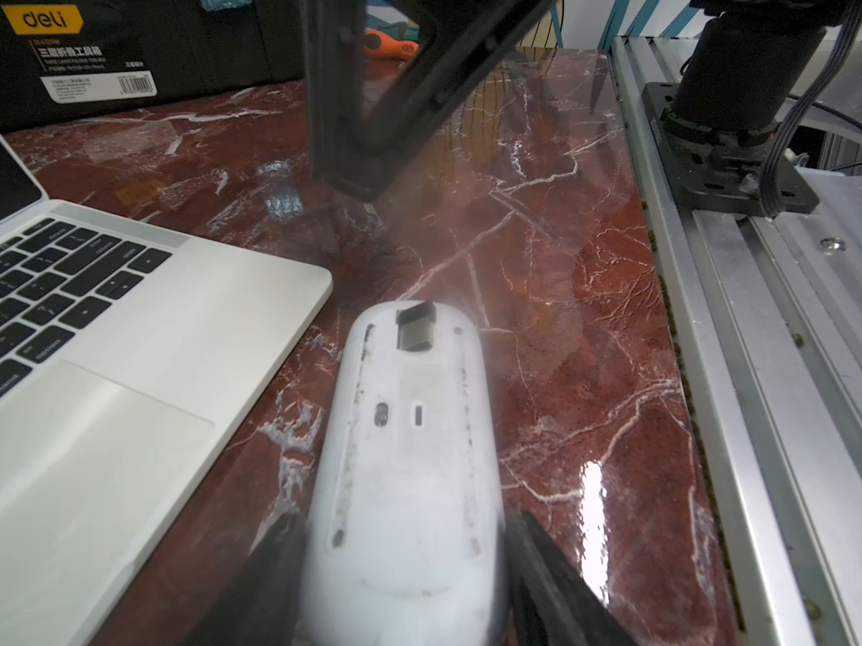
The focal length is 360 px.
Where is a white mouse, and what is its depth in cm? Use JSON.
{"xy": [405, 582], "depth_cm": 8.1}
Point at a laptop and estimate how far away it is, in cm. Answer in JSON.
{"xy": [92, 339], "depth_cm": 15.8}
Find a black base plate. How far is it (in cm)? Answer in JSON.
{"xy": [707, 169], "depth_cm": 23.4}
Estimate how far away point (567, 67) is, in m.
0.42
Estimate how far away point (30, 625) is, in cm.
9.5
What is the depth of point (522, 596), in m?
0.08
